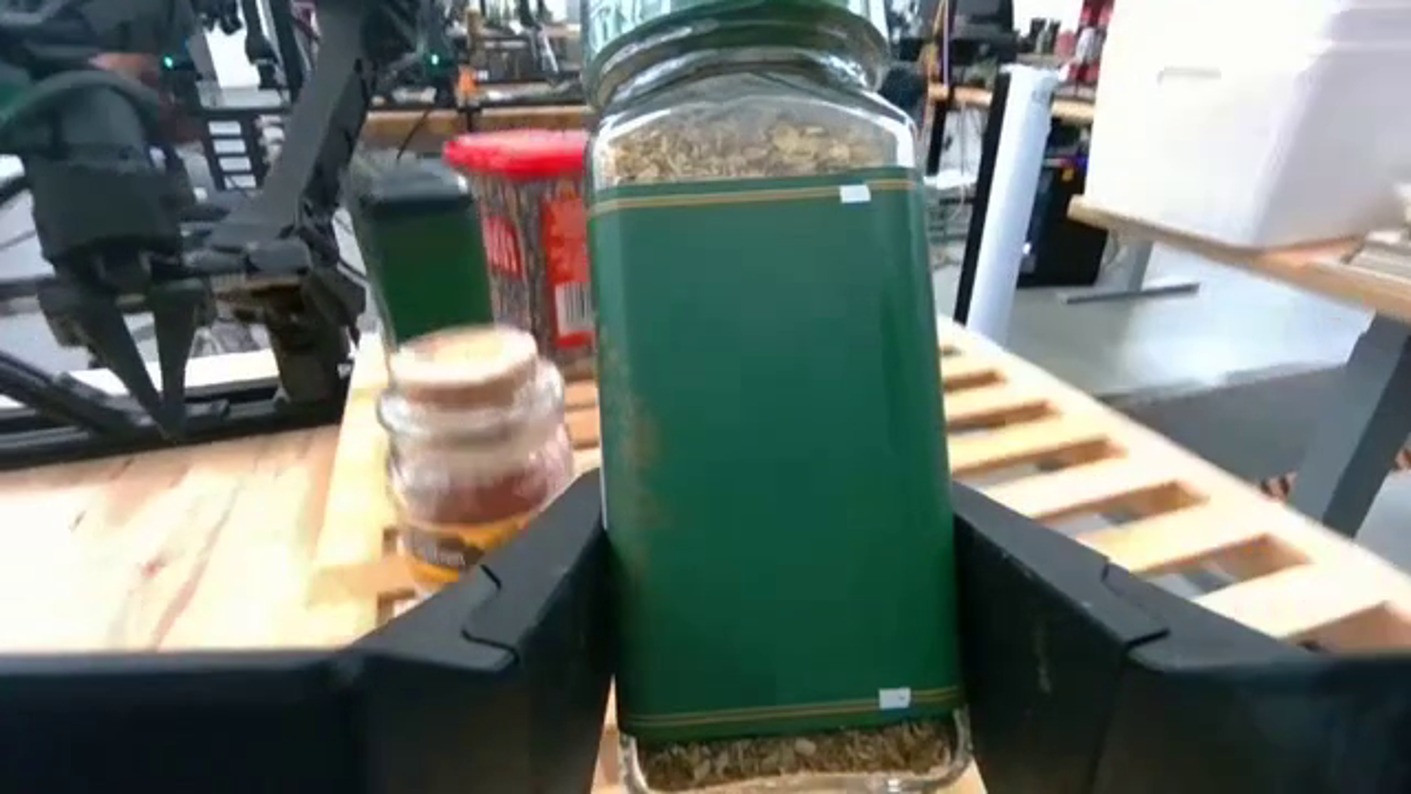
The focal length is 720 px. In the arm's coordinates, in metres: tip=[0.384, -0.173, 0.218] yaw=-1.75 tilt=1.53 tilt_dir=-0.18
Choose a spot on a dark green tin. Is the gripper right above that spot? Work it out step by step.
Dark green tin: at (424, 252)
Going straight down, the gripper lands at: (766, 518)
Offset right in the image: about -0.084 m
Offset up in the image: about 0.099 m
Image right, in the arm's axes = (cos(yaw), sin(yaw)) = (cos(-1.75), sin(-1.75)) = (-0.178, -0.984)
Image up, in the arm's axes = (-sin(yaw), cos(yaw)) = (0.984, -0.178)
Move = offset right * image right + offset up * image up = -0.084 * (-0.178, -0.984) + 0.099 * (0.984, -0.178) = (0.112, 0.065) m
Target = tip + move = (0.384, -0.173) + (0.112, 0.065) = (0.496, -0.108) m
Length of the move = sqrt(0.112^2 + 0.065^2) = 0.129 m
Lined up (within 0.02 m)? 0.129 >= 0.02, so no
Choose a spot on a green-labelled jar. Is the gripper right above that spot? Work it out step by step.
Green-labelled jar: at (770, 398)
Going straight down, the gripper lands at: (766, 518)
Offset right in the image: about -0.002 m
Offset up in the image: about -0.017 m, after correcting for the viewing angle (in raw pixels, the point is above the landing spot)
Image right, in the arm's axes = (cos(yaw), sin(yaw)) = (cos(-1.75), sin(-1.75)) = (-0.178, -0.984)
Image up, in the arm's axes = (-sin(yaw), cos(yaw)) = (0.984, -0.178)
Move = offset right * image right + offset up * image up = -0.002 * (-0.178, -0.984) + (-0.017) * (0.984, -0.178) = (-0.016, 0.005) m
Target = tip + move = (0.384, -0.173) + (-0.016, 0.005) = (0.368, -0.168) m
Length of the move = sqrt((-0.016)^2 + 0.005^2) = 0.017 m
Lined up (within 0.02 m)? 0.017 < 0.02, so yes
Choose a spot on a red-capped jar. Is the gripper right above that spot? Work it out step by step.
Red-capped jar: at (525, 221)
Going straight down, the gripper lands at: (766, 518)
Offset right in the image: about -0.070 m
Offset up in the image: about 0.158 m
Image right, in the arm's axes = (cos(yaw), sin(yaw)) = (cos(-1.75), sin(-1.75)) = (-0.178, -0.984)
Image up, in the arm's axes = (-sin(yaw), cos(yaw)) = (0.984, -0.178)
Move = offset right * image right + offset up * image up = -0.070 * (-0.178, -0.984) + 0.158 * (0.984, -0.178) = (0.168, 0.041) m
Target = tip + move = (0.384, -0.173) + (0.168, 0.041) = (0.552, -0.132) m
Length of the move = sqrt(0.168^2 + 0.041^2) = 0.173 m
Lined up (within 0.02 m)? 0.173 >= 0.02, so no
